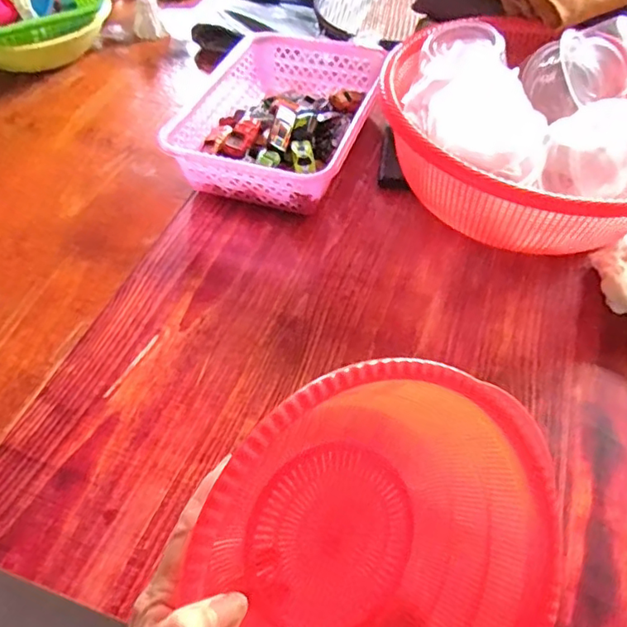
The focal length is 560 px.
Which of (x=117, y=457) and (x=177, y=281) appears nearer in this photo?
(x=117, y=457)

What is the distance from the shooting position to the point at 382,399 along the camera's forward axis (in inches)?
15.41

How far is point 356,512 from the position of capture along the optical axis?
0.386 metres

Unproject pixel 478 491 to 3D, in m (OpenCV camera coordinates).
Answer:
(0.116, 0.125, 0.392)

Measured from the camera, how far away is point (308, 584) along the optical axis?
1.201 ft

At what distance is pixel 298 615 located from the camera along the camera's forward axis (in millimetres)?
360

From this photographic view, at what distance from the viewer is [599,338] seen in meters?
0.539

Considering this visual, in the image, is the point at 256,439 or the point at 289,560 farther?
the point at 289,560

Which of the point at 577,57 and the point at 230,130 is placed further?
the point at 230,130

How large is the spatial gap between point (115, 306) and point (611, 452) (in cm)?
48.2

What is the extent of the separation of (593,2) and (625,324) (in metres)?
0.398

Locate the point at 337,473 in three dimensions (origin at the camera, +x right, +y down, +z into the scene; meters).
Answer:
(0.017, 0.109, 0.381)

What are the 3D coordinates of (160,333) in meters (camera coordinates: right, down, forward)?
(-0.151, 0.020, 0.552)

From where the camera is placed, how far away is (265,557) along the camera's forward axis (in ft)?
1.161

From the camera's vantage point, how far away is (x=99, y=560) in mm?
419

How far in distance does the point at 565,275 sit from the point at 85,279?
0.513m

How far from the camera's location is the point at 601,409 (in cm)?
49.1

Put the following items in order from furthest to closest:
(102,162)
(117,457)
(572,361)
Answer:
1. (102,162)
2. (572,361)
3. (117,457)

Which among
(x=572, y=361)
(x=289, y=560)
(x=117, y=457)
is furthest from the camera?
(x=572, y=361)

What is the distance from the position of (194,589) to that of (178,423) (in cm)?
24.4

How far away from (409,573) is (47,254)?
0.495 meters

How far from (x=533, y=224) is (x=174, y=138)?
1.380 feet

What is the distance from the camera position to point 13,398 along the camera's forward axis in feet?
1.666
